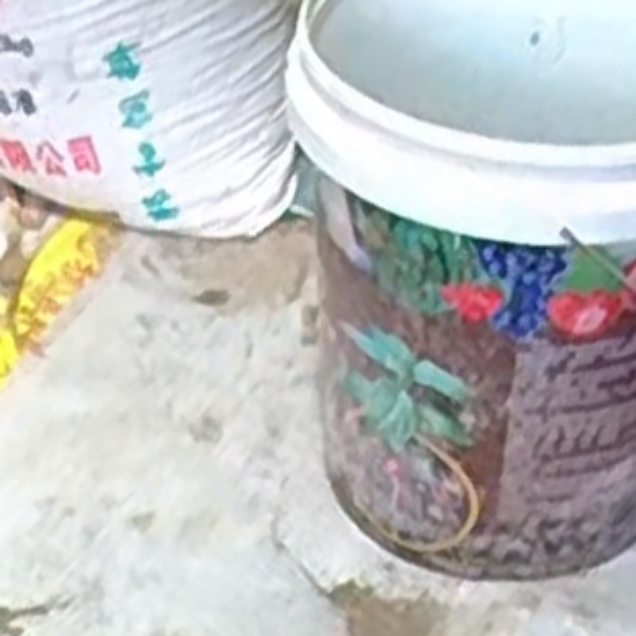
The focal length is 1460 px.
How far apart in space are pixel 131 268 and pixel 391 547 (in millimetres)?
424

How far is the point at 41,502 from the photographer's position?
108.3 centimetres

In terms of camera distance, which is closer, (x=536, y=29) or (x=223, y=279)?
(x=536, y=29)

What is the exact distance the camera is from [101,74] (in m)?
1.28

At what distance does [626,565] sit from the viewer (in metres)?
1.04

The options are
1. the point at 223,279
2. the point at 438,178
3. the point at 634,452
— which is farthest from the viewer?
the point at 223,279

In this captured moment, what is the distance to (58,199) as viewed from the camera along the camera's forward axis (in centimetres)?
138.4

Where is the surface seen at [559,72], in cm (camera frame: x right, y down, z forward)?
(17.7, -17.9, 106.6)

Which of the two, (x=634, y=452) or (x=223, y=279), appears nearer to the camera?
(x=634, y=452)

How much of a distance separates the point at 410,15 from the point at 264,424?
0.34 metres

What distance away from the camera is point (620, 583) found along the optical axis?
1.02 m

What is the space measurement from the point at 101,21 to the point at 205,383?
31.5cm

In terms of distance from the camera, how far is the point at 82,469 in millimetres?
1106

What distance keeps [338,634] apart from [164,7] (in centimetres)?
56.2

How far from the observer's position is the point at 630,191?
841 mm

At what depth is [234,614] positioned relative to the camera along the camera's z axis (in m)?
1.01

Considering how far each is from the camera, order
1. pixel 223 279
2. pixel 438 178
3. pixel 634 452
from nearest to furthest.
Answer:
pixel 438 178 < pixel 634 452 < pixel 223 279

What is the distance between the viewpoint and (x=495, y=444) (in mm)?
948

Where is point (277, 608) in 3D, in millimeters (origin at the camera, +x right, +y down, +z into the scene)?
(-29, 204, 1022)

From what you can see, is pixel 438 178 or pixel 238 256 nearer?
pixel 438 178

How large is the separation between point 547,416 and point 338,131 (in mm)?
229

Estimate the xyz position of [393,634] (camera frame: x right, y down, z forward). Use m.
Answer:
(0.052, 0.220, 1.002)

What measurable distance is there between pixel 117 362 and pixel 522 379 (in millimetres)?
424
